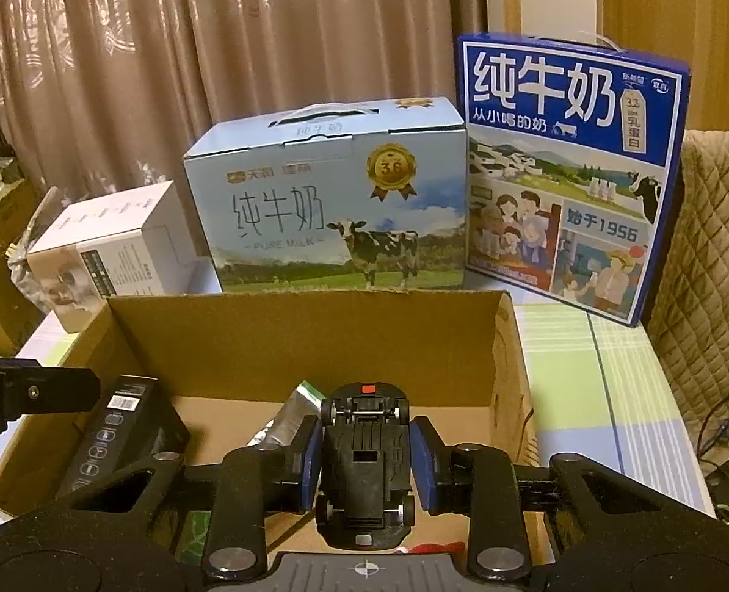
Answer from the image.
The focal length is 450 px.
how far between the black toy car located at x=364, y=475 and the spot at x=507, y=45
Use centimetres. Tell me briefly.
Roughly 41 centimeters.
How far into the scene is the black toy car located at x=364, y=475, counting from the camera in centimetres? Answer in a sentence.
I'd estimate 11 centimeters.
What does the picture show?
A gripper holds a toy car, underside showing, over an open cardboard box on a table, with milk cartons behind it.
From the camera, how far is the spot at x=507, y=45 in centimetres? Tell me briefly.
37 centimeters or so.
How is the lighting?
Warm indoor light, fairly clear
Can you measure the spot at x=581, y=310 to the spot at x=297, y=386 in centimetres? Tell me briefly.
approx 32 centimeters
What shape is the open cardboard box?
Rectangular
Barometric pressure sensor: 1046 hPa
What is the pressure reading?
1046 hPa
